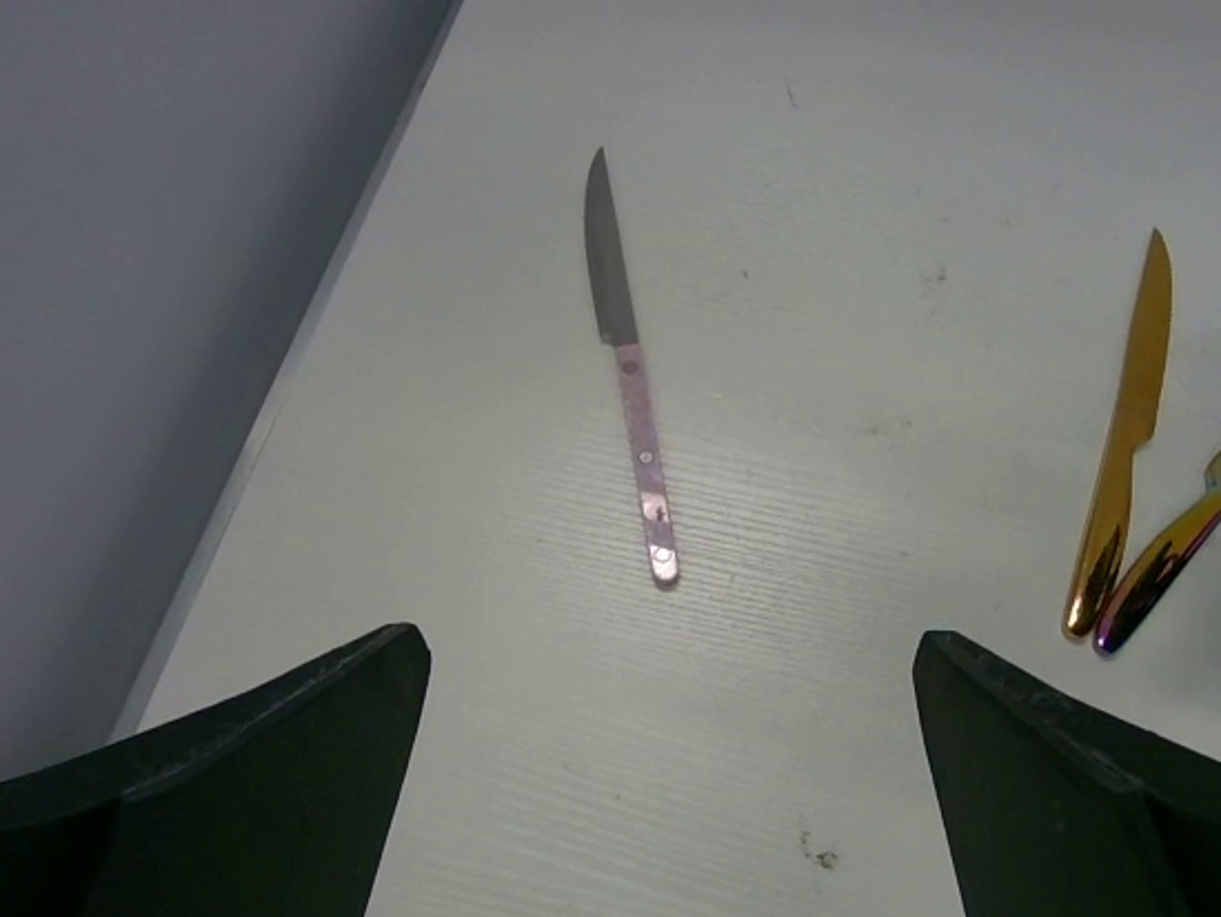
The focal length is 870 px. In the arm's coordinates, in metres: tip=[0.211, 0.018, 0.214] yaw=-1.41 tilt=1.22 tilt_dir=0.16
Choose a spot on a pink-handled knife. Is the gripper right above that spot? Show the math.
Pink-handled knife: pixel (633, 378)
Where the gripper would land: (691, 764)
Error right in the image ≈ -0.028 m
Error up in the image ≈ 0.173 m
Image right, in the arm's axes = (cos(yaw), sin(yaw)) = (cos(-1.41), sin(-1.41)) = (0.160, -0.987)
Image up, in the arm's axes = (-sin(yaw), cos(yaw)) = (0.987, 0.160)
Move = error right × image right + error up × image up = -0.028 × (0.160, -0.987) + 0.173 × (0.987, 0.160) = (0.166, 0.055) m
New position = tip + move = (0.211, 0.018) + (0.166, 0.055) = (0.377, 0.073) m
Length of the move = √(0.166² + 0.055²) = 0.175 m
Lined up (within 0.02 m)? 0.175 ≥ 0.02, so no
